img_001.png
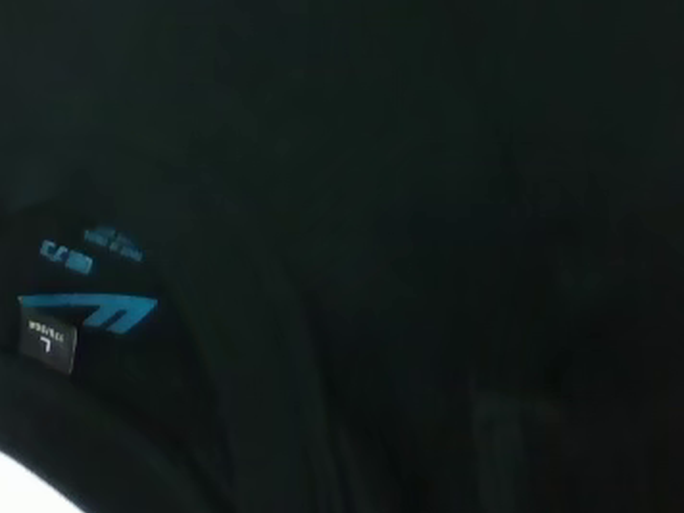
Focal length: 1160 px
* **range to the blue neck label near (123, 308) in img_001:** 29.1 cm.
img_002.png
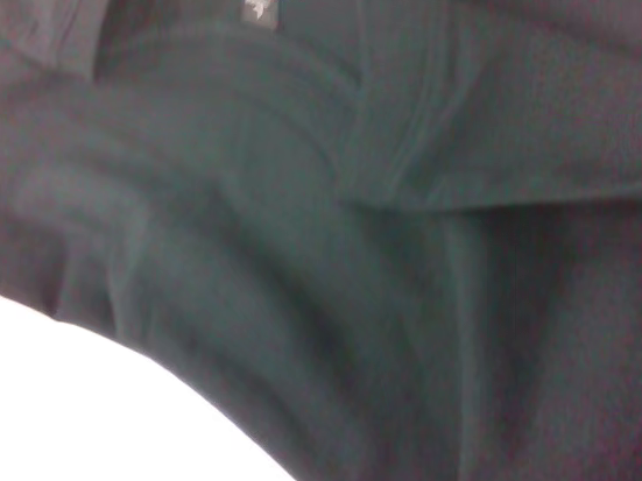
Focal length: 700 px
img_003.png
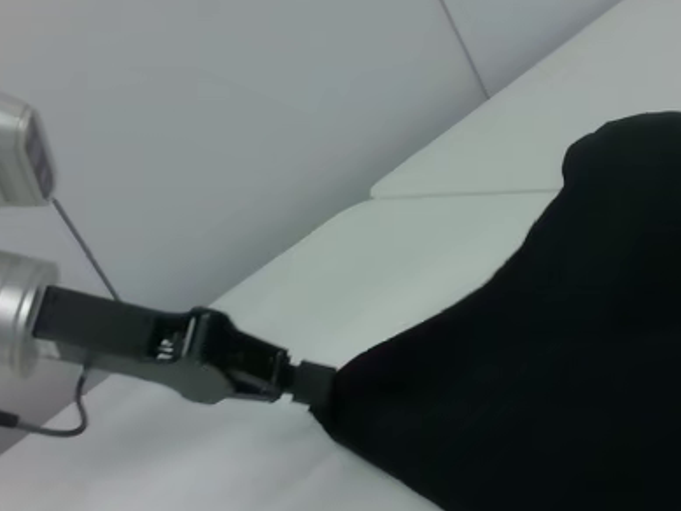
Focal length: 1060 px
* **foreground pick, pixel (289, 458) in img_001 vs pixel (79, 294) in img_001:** Pixel (289, 458) in img_001.
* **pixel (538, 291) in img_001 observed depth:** 22.9 cm.
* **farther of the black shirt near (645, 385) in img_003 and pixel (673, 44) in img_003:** Pixel (673, 44) in img_003.
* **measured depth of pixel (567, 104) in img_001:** 23.0 cm.
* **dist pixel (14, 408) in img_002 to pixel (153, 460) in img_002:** 10.4 cm.
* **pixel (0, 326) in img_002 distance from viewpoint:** 37.9 cm.
